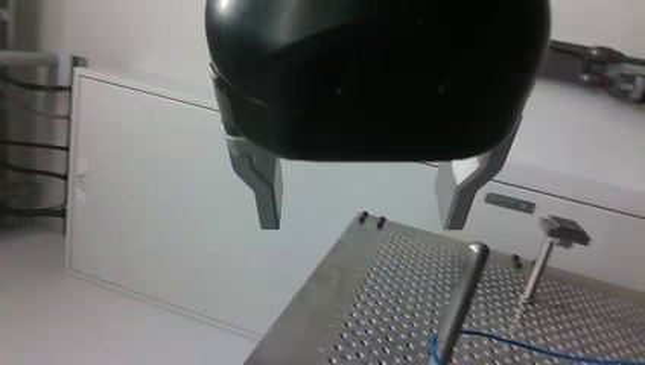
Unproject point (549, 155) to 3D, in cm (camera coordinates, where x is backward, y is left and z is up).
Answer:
(-130.8, -62.6, 11.6)

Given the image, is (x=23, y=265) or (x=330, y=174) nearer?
(x=330, y=174)

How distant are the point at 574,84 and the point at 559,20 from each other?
0.175 m

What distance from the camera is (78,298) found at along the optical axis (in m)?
1.476

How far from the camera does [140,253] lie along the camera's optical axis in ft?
4.864

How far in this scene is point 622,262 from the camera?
108.8 centimetres

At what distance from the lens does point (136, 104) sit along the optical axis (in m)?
1.355

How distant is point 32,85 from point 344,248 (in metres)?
1.595

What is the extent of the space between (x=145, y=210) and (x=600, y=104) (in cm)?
134.4

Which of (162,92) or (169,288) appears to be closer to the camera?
(162,92)

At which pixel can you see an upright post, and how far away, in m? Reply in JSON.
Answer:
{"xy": [461, 300], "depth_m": 0.262}

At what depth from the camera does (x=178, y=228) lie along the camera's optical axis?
142.0 centimetres

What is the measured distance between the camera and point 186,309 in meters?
1.490

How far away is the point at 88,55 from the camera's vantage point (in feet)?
5.438

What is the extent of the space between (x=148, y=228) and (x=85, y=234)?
246 millimetres

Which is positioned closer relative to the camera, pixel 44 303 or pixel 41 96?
pixel 44 303

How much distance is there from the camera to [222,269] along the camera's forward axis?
55.76 inches

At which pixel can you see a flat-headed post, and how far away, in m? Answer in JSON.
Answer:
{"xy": [543, 259], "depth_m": 0.557}

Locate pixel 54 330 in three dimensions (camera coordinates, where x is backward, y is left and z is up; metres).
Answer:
(-1.320, 0.779, -0.381)
